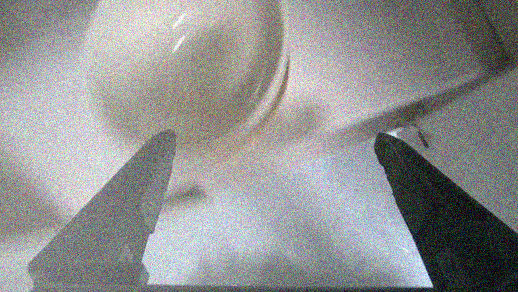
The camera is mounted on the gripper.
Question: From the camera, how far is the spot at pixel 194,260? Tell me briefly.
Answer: It's 72.6 centimetres away.

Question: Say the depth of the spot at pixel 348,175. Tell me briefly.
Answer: 61.0 centimetres.

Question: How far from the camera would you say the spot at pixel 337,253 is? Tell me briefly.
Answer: It's about 60.8 centimetres away.

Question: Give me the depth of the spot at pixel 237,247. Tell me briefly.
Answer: The spot at pixel 237,247 sits about 68.2 centimetres away.

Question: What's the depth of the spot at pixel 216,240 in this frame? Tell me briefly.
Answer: Depth: 70.0 centimetres.

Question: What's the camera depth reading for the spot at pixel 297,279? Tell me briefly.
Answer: Roughly 63.0 centimetres.

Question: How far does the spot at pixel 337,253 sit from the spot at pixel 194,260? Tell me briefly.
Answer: ~38.4 centimetres

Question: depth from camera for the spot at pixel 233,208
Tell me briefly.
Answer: It's 68.8 centimetres away.

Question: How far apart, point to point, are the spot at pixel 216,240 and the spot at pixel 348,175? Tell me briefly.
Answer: Roughly 37.8 centimetres.

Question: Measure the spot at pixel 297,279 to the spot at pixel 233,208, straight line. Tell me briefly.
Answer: About 23.0 centimetres, straight-line.

